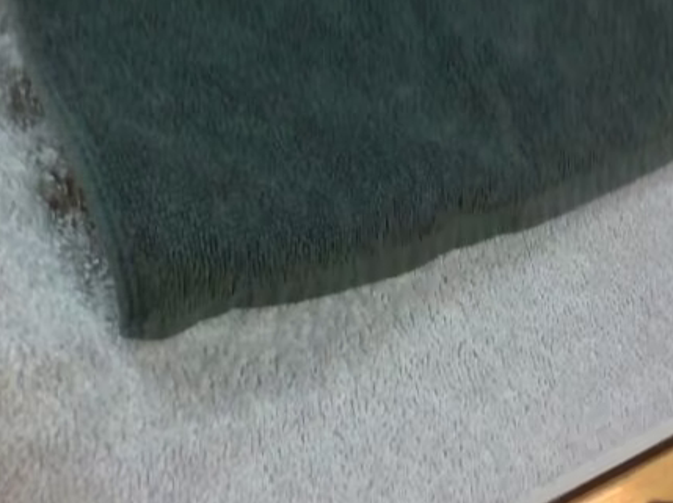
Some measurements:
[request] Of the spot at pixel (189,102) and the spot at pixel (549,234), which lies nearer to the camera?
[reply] the spot at pixel (189,102)
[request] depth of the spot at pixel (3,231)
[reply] ~10.3 in
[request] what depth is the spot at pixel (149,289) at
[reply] ~10.4 in
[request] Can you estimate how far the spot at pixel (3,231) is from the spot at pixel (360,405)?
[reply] ~4.7 in
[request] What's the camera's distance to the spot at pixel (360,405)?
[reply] ~12.1 in
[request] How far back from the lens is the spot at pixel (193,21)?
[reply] ~11.6 in
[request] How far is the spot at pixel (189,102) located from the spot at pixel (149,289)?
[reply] ~2.3 in
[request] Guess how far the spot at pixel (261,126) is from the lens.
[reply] ~11.6 in
